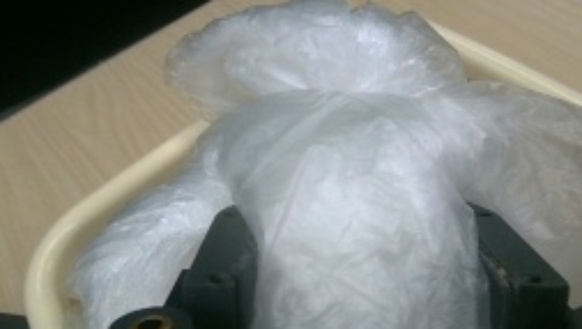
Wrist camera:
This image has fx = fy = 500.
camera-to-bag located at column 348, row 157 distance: 0.088 m
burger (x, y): not in this picture
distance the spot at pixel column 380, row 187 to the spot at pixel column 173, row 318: 0.039 m
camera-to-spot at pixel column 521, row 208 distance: 0.093 m
